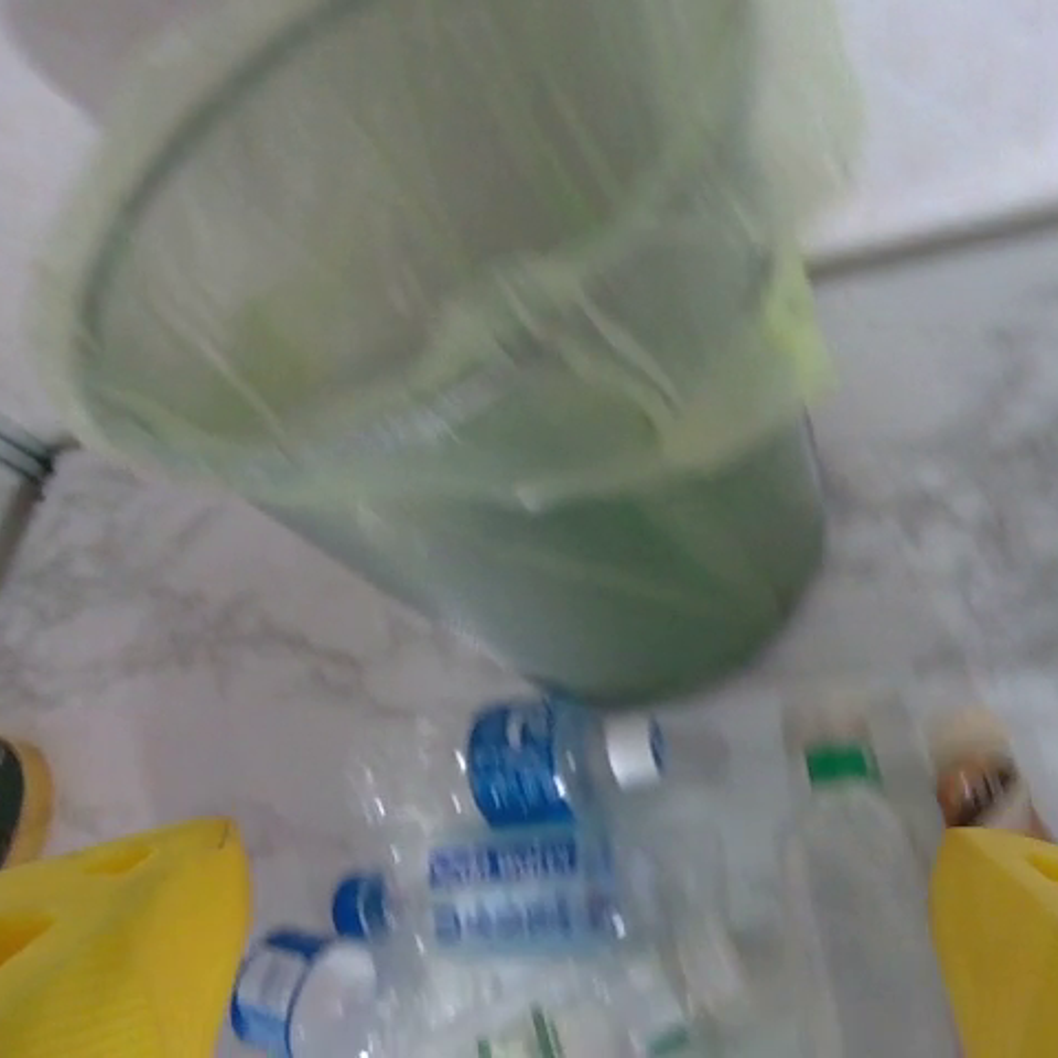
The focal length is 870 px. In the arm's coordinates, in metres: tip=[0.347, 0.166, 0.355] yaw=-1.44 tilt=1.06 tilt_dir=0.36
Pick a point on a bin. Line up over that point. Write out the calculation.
Bin: pixel (519, 441)
Going straight down, the gripper lands at: (899, 1046)
Error right in the picture ≈ -0.046 m
Error up in the picture ≈ 0.124 m
Picture right, in the arm's axes = (cos(yaw), sin(yaw)) = (cos(-1.44), sin(-1.44)) = (0.130, -0.991)
Picture up, in the arm's axes = (-sin(yaw), cos(yaw)) = (0.991, 0.130)
Move = error right · picture right + error up · picture up = -0.046 · (0.130, -0.991) + 0.124 · (0.991, 0.130) = (0.117, 0.062) m
Target = tip + move = (0.347, 0.166) + (0.117, 0.062) = (0.464, 0.228) m
Length of the move = √(0.117² + 0.062²) = 0.132 m
Lined up before moving (within 0.02 m)? 0.132 ≥ 0.02, so no
